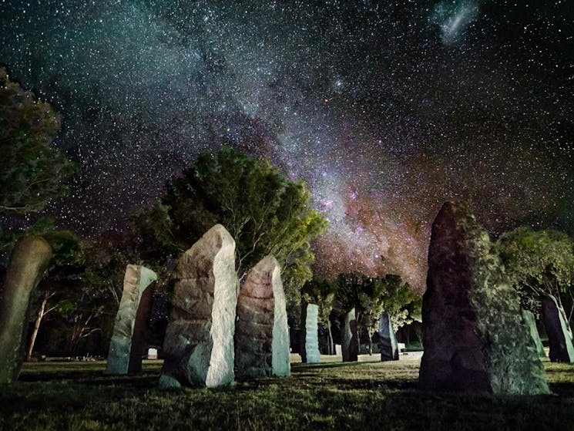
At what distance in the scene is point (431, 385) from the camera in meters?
6.29

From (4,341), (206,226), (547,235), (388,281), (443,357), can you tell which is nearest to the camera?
(443,357)

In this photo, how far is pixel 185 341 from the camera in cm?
716

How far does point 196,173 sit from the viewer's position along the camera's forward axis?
2166 centimetres

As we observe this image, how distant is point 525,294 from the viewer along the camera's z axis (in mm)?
27891

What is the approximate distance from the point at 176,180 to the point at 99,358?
1566 cm

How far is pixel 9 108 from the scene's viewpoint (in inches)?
555

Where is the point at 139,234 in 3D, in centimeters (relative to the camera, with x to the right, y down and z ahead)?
(-910, 114, 2316)

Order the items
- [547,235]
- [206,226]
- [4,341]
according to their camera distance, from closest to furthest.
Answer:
[4,341], [206,226], [547,235]

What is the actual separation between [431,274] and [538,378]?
87.4 inches

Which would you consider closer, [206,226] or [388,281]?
[206,226]

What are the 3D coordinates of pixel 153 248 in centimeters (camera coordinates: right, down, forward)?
(-833, 207, 2353)

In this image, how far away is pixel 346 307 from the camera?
38.9 meters

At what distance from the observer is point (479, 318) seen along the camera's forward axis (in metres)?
6.15

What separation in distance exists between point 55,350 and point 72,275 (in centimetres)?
1268

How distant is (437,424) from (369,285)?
3556 cm

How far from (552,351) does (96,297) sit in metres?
36.2

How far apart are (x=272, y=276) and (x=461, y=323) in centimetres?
531

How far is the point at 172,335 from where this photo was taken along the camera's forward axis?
7348mm

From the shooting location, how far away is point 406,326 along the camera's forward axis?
54594mm

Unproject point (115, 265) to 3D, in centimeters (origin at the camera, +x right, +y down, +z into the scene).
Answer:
(-1153, 337, 2538)

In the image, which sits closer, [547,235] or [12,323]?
[12,323]

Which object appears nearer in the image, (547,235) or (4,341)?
(4,341)
